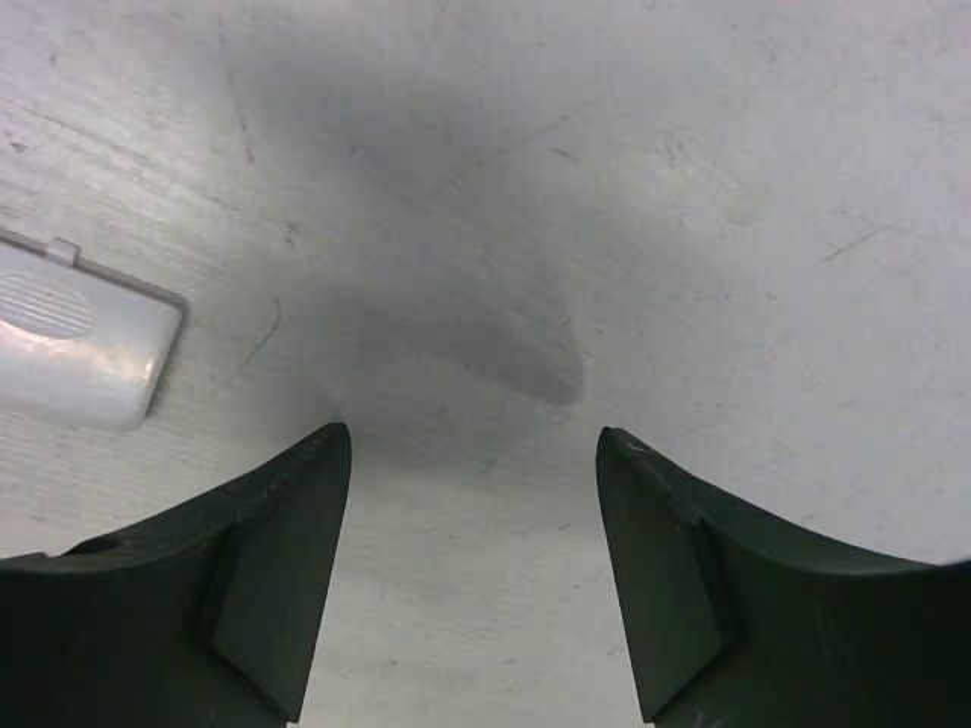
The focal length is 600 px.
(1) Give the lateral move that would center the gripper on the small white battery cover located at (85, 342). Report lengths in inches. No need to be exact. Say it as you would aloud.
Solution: left three inches
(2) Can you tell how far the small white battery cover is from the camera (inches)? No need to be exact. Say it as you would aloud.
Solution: five inches
